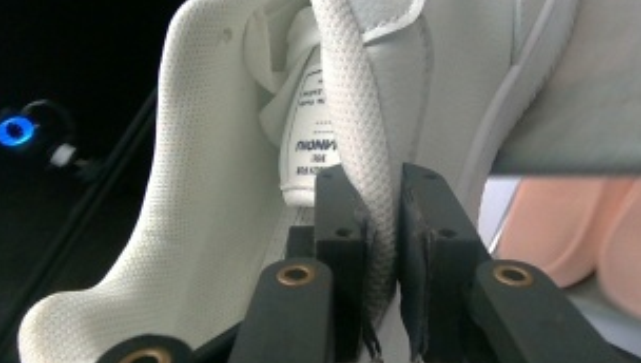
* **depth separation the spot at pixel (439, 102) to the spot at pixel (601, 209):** 19 cm
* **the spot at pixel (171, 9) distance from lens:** 106 cm
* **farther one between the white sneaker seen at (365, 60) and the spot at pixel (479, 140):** the spot at pixel (479, 140)
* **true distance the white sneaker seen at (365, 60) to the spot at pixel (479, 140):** 7 cm
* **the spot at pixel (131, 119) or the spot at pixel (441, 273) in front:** the spot at pixel (441, 273)
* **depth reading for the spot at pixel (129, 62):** 103 cm
